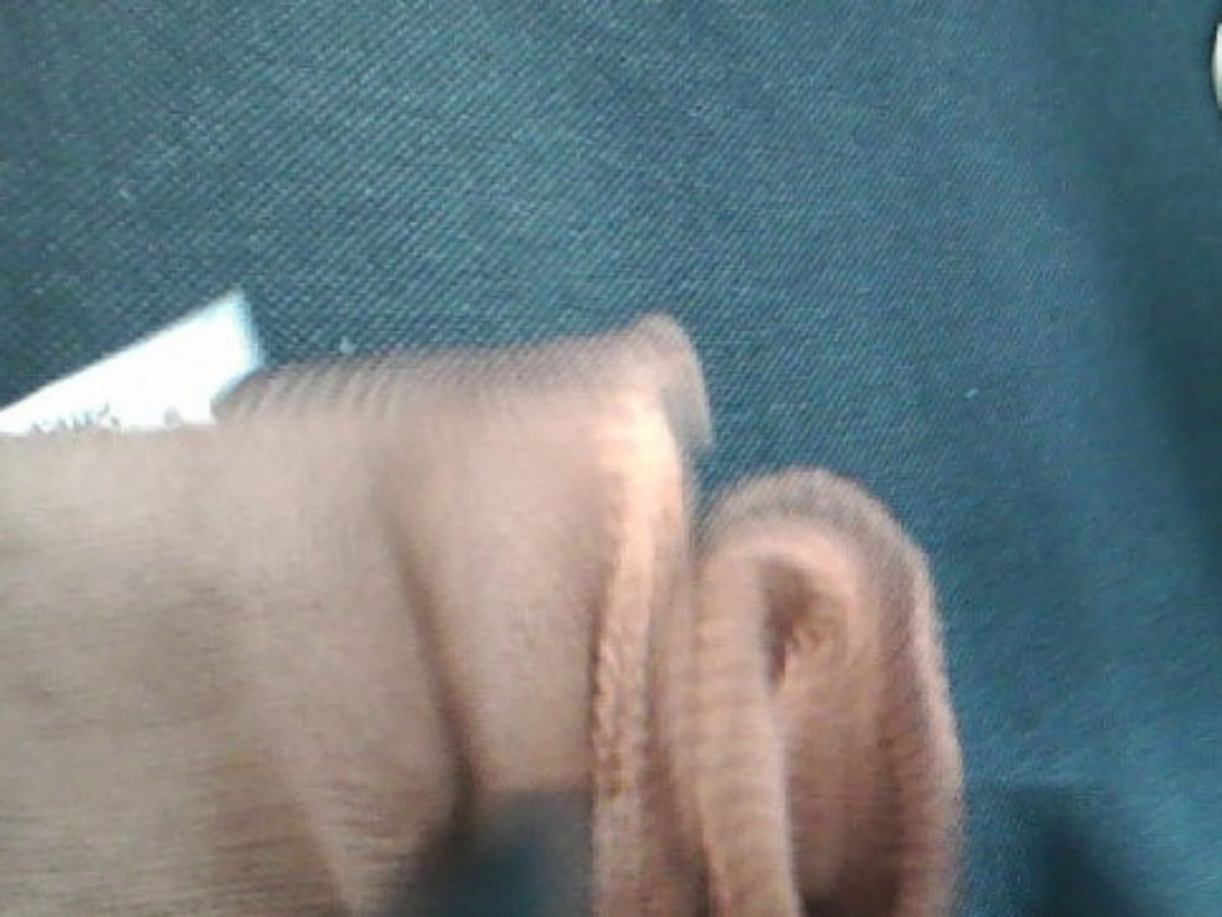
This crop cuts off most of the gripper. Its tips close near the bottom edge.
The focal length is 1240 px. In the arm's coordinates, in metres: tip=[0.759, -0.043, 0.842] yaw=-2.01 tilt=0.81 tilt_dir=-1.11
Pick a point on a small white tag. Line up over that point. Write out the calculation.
Small white tag: at (162, 380)
Going straight down, the gripper lands at: (426, 867)
Error right in the picture ≈ -0.047 m
Error up in the picture ≈ 0.075 m
Picture right, in the arm's axes = (cos(yaw), sin(yaw)) = (cos(-2.01), sin(-2.01)) = (-0.425, -0.905)
Picture up, in the arm's axes = (-sin(yaw), cos(yaw)) = (0.905, -0.425)
Move = error right × picture right + error up × picture up = -0.047 × (-0.425, -0.905) + 0.075 × (0.905, -0.425) = (0.088, 0.011) m
New position = tip + move = (0.759, -0.043) + (0.088, 0.011) = (0.847, -0.032) m
Distance to move = √(0.088² + 0.011²) = 0.089 m
Lined up to begin with (within 0.02 m)? 0.089 ≥ 0.02, so no
